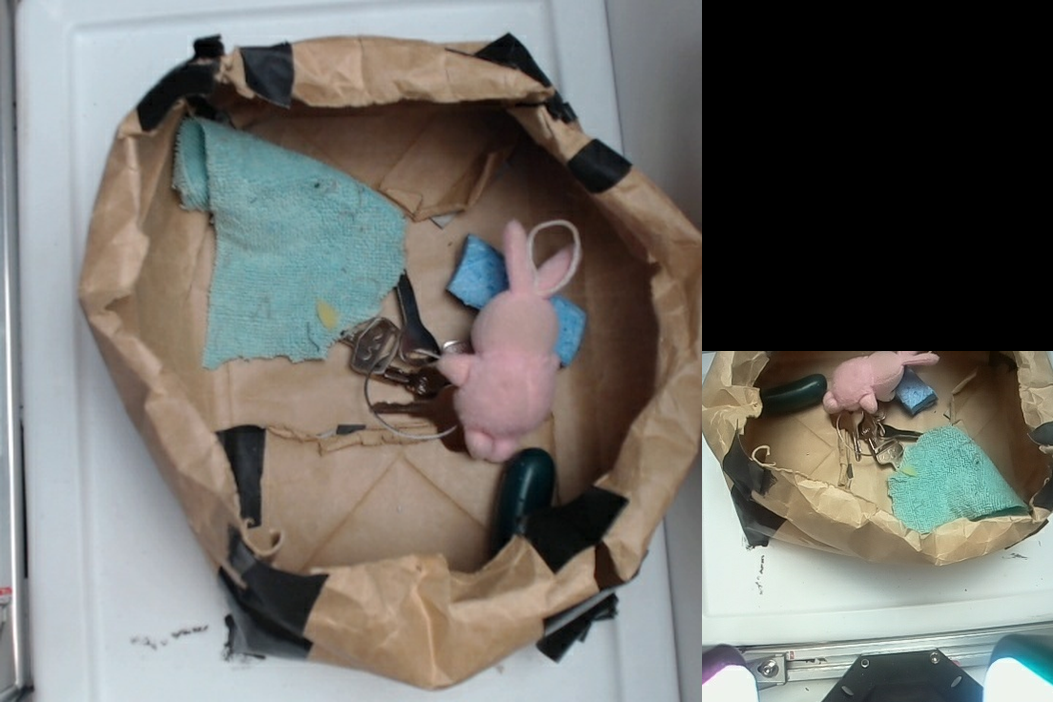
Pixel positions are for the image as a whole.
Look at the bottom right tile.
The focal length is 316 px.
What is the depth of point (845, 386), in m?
0.264
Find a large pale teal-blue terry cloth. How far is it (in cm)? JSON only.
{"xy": [953, 477], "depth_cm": 28.3}
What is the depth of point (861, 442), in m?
0.301
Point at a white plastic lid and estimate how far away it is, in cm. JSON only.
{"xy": [858, 595], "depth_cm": 28.9}
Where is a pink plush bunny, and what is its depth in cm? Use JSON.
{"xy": [872, 378], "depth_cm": 25.9}
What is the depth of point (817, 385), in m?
0.289
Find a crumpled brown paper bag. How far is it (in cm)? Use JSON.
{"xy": [848, 514], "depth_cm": 19.2}
